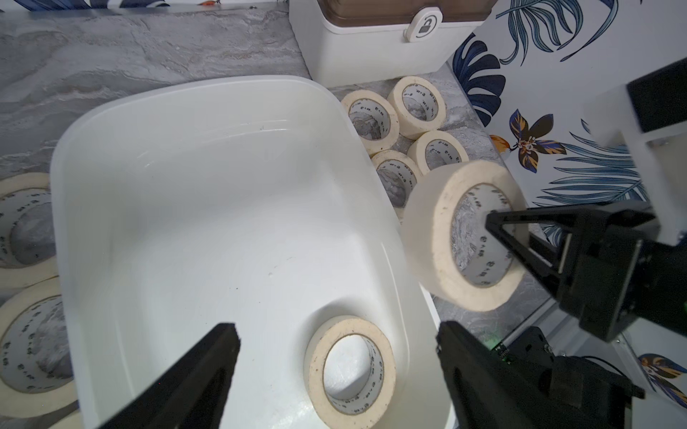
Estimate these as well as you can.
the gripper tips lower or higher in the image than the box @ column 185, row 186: lower
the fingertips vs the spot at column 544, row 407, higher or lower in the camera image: higher
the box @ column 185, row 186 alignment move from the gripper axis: 212mm left / 45mm down
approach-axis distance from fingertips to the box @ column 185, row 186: 246mm
